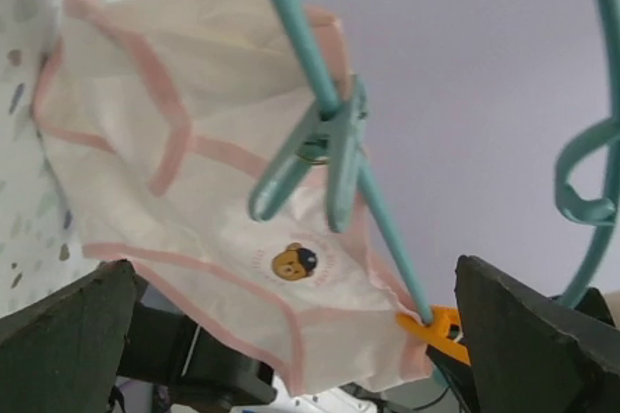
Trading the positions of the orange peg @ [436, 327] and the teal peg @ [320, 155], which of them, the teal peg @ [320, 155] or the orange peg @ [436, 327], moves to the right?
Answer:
the teal peg
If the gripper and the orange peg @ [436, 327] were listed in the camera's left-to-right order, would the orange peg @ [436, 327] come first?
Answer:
no
